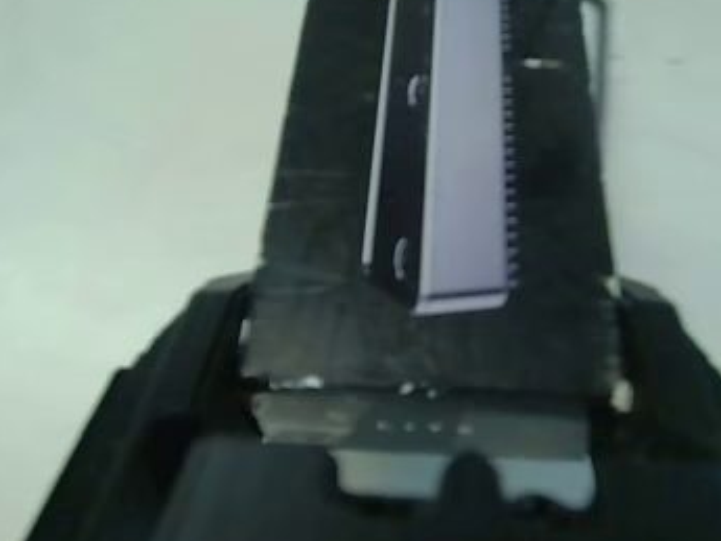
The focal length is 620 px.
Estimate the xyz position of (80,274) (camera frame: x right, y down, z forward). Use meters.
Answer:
(-0.074, 0.002, 0.174)

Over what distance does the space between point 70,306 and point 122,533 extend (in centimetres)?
11.7

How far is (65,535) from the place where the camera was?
0.214 feet

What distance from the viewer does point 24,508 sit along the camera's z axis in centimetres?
14.9

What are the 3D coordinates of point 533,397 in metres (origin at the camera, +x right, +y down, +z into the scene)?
(0.024, 0.018, 0.083)

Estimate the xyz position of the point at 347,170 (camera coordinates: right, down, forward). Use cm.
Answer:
(-0.2, -1.7, 10.9)

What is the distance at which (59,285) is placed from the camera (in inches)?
6.78

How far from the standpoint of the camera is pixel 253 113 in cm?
19.9

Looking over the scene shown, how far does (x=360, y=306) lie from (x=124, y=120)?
13.0cm

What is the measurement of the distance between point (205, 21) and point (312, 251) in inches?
5.47

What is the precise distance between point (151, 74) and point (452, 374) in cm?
15.6

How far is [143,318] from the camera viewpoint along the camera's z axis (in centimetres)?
17.1

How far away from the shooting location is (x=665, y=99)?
0.224 metres

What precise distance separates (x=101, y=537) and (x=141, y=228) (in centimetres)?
12.7

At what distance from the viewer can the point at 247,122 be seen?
0.198m

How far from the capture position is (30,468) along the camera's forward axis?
0.153 meters

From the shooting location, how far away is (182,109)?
0.197m
